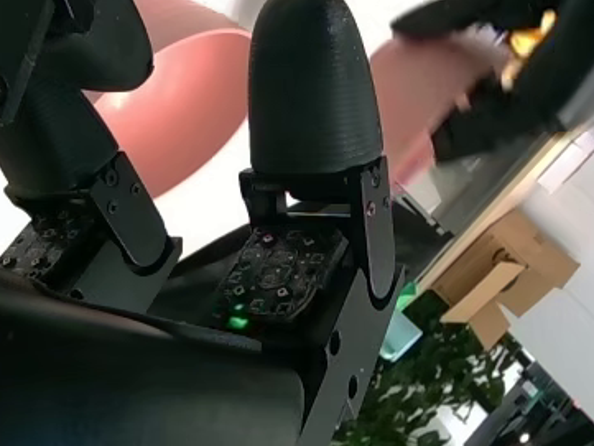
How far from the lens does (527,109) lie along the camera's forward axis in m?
0.310

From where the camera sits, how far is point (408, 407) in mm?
3911

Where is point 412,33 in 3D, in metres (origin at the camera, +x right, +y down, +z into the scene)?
(0.063, -0.103, 0.351)

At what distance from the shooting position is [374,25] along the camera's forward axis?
526 millimetres

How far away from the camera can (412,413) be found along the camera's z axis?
3.915 meters

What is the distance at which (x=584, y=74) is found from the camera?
0.291m

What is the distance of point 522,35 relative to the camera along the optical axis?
1.089 ft

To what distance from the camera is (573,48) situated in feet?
0.955

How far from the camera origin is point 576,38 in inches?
11.42

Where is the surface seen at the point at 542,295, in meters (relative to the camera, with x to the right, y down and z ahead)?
(0.826, 0.244, 2.157)

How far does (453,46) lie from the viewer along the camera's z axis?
1.130 ft
